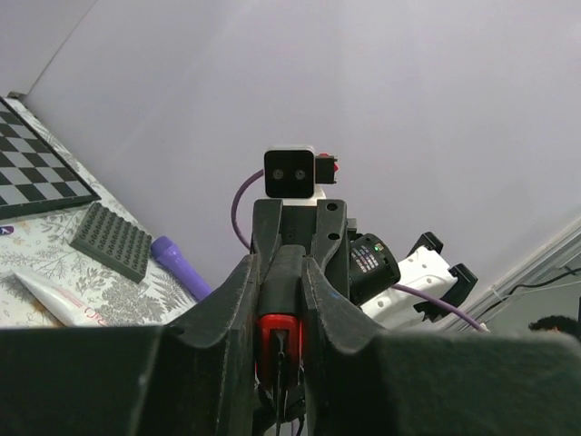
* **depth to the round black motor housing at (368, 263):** 0.324 m.
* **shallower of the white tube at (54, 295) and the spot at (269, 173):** The spot at (269, 173).
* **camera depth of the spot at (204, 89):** 0.755 m.
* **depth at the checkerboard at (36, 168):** 0.598 m.
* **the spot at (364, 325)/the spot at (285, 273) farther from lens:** The spot at (285, 273).
